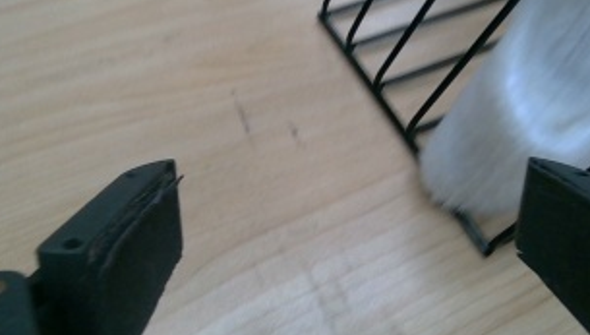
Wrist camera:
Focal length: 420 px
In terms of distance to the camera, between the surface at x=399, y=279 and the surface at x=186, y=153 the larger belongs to the surface at x=186, y=153.
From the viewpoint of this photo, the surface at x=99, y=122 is 21.1 cm away.
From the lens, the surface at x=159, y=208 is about 8.4 cm away.
